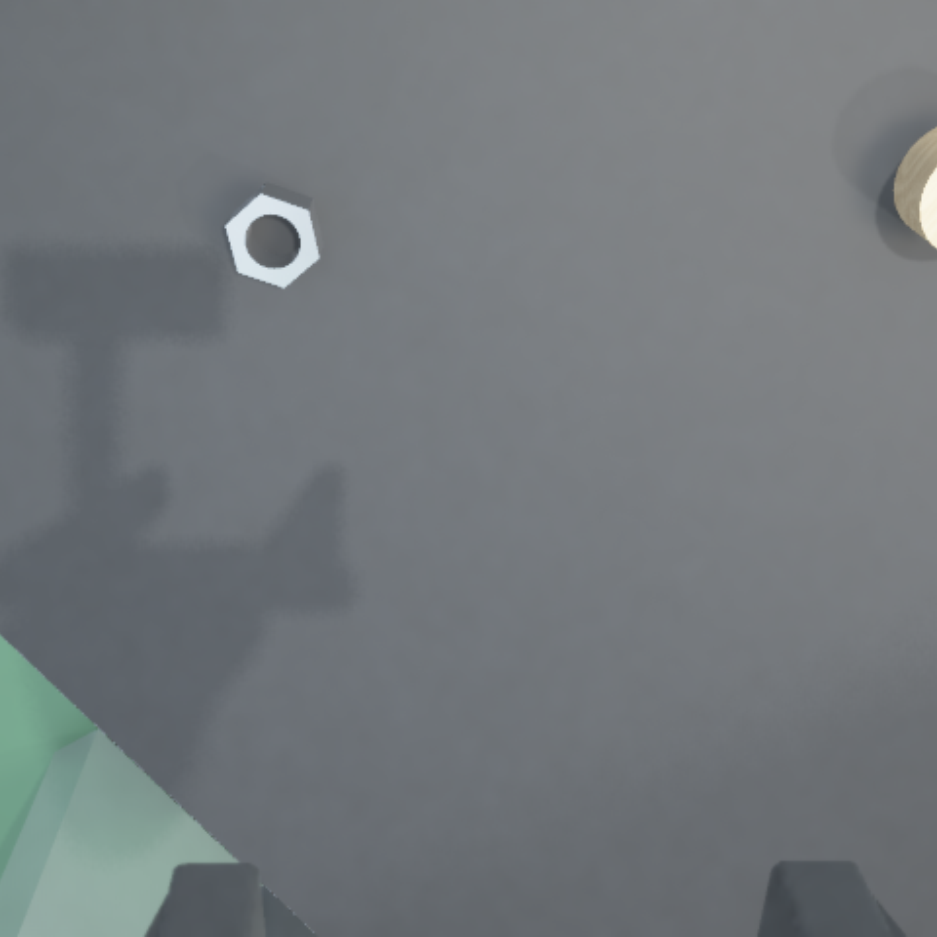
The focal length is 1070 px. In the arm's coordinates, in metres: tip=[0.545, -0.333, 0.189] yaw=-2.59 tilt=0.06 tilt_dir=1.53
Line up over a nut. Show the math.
Nut: at (256, 254)
Spot straight below the gripper: (458, 178)
Offset right in the image ≈ -0.062 m
Offset up in the image ≈ -0.021 m
Image right, in the arm's axes = (cos(yaw), sin(yaw)) = (cos(-2.59), sin(-2.59)) = (-0.852, -0.524)
Image up, in the arm's axes = (-sin(yaw), cos(yaw)) = (0.524, -0.852)
Move = offset right × image right + offset up × image up = -0.062 × (-0.852, -0.524) + (-0.021) × (0.524, -0.852) = (0.042, 0.050) m
New position = tip + move = (0.545, -0.333) + (0.042, 0.050) = (0.587, -0.283) m
Length of the move = √(0.042² + 0.050²) = 0.065 m
Lined up already (within 0.02 m)? 0.065 ≥ 0.02, so no
